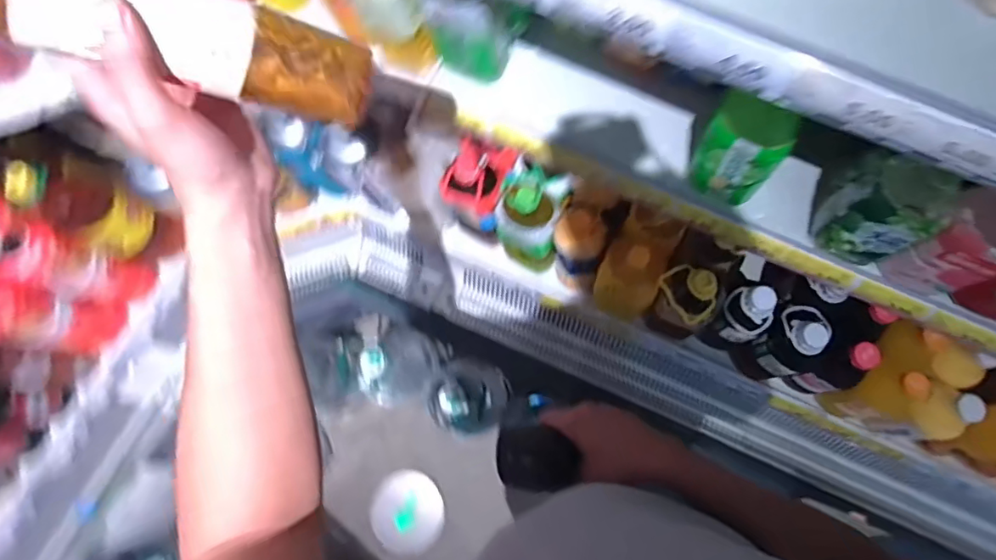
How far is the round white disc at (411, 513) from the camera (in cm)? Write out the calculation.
Endpoints: (407, 469), (407, 556)
Physical size: about 22.7 cm
Size in pixels = 556 - 469 = 87 px
Focal length: about 550 px
Distance = focal length * physical size / size in pixels = 550 * 22.7 / 87 = 143.5 cm
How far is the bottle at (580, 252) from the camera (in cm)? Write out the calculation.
Endpoints: (591, 207), (565, 285)
Physical size: about 15.3 cm
Size in pixels = sqrt((591 - 565)^2 + (285 - 207)^2) = 82 px
Distance = focal length * physical size / size in pixels = 550 * 15.3 / 82 = 102.6 cm
